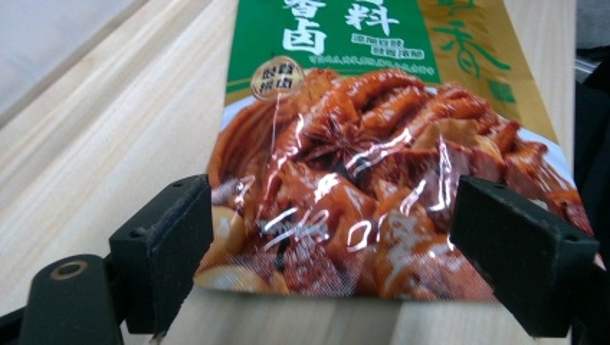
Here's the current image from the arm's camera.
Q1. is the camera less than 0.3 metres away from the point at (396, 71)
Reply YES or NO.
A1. YES.

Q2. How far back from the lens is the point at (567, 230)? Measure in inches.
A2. It's roughly 2.5 inches from the lens.

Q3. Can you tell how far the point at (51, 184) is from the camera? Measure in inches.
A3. Roughly 4.9 inches from the viewpoint.

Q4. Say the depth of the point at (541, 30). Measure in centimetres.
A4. It's 19.8 centimetres away.

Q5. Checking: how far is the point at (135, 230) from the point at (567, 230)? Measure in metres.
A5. Approximately 0.089 metres.

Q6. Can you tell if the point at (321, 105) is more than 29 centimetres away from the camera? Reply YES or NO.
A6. NO.

